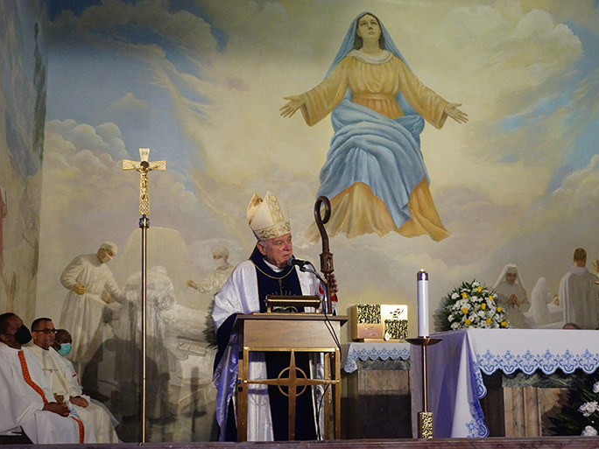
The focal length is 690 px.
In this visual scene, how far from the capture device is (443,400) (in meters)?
4.91

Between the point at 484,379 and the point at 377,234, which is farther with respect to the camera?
the point at 377,234

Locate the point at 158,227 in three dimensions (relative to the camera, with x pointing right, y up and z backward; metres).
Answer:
(-1.74, -0.03, -8.55)

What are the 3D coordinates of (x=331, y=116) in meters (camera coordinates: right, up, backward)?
(0.43, 1.45, -9.31)

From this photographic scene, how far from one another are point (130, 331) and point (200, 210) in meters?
1.71

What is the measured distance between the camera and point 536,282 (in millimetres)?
9274

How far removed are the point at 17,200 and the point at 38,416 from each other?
8.60 ft

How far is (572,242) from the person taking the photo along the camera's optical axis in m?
9.47

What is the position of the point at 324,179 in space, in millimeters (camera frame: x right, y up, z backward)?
(329, 589, -9143)

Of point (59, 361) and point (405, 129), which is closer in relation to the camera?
point (59, 361)

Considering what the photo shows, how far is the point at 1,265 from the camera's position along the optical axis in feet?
21.4

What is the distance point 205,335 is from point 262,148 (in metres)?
2.52

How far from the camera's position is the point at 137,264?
8384 millimetres

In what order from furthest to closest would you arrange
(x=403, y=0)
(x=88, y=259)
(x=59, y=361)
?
1. (x=403, y=0)
2. (x=88, y=259)
3. (x=59, y=361)

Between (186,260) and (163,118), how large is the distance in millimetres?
1835

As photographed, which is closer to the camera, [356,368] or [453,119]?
[356,368]

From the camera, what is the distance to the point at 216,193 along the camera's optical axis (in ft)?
28.8

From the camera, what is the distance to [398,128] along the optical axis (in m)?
9.41

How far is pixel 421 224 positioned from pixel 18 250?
5.00m

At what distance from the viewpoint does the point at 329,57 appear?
9433 mm

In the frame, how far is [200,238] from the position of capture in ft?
28.3

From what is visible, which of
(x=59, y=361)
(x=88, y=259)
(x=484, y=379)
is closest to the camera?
(x=484, y=379)

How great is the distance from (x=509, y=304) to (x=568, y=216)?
1540 mm
